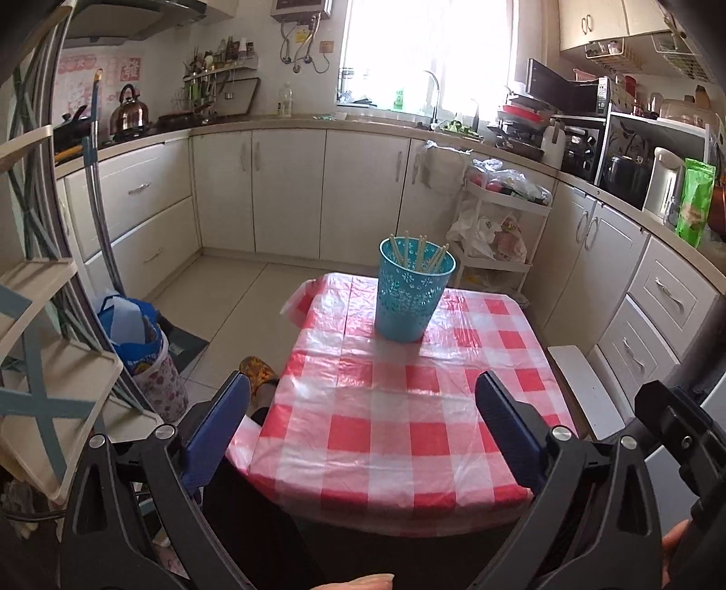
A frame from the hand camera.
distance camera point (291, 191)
Relative to the camera, point (291, 191) sits at a depth of 126 centimetres.
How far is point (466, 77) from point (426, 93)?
Between point (466, 77) and point (426, 93), the distance is 31 centimetres.
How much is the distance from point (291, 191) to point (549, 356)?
Between point (291, 191) and point (549, 356), the distance is 128 centimetres.
